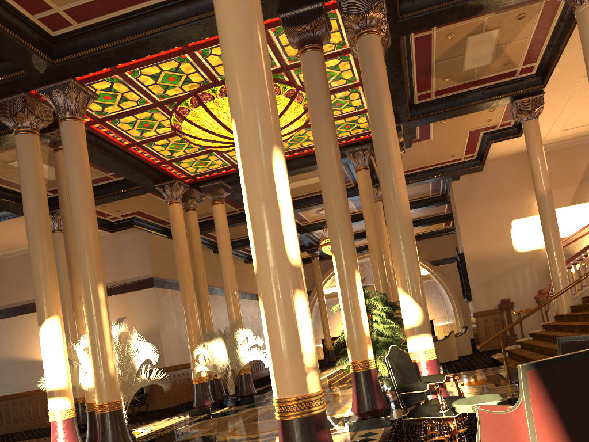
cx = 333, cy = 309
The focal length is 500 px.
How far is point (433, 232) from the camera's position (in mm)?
27510

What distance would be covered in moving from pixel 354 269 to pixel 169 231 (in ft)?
42.5

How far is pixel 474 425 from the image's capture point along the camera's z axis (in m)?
5.29

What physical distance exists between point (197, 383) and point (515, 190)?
467 inches

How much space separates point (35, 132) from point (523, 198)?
557 inches

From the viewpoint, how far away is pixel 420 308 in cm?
668

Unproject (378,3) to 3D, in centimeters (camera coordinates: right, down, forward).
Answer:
(54, -414, 676)

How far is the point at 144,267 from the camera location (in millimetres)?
16673

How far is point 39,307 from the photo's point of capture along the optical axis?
305 inches

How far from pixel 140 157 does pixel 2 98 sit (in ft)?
12.3

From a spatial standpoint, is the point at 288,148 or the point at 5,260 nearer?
the point at 288,148

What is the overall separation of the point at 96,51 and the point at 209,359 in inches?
308

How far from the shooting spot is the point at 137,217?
15.9m

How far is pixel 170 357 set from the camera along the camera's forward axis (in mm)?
16855

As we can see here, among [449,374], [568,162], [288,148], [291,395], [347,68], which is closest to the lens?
[291,395]

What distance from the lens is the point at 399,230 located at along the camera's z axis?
6.74m

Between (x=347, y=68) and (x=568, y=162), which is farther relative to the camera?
(x=568, y=162)

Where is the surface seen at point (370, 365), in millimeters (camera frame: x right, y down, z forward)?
(504, 757, 6811)

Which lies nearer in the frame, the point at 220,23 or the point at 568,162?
the point at 220,23

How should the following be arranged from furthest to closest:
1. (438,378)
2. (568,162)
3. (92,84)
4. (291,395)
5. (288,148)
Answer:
(568,162) → (288,148) → (92,84) → (438,378) → (291,395)

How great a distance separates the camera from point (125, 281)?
16798mm

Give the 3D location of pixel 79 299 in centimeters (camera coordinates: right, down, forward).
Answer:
(-437, -18, 857)

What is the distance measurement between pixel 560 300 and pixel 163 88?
922 centimetres
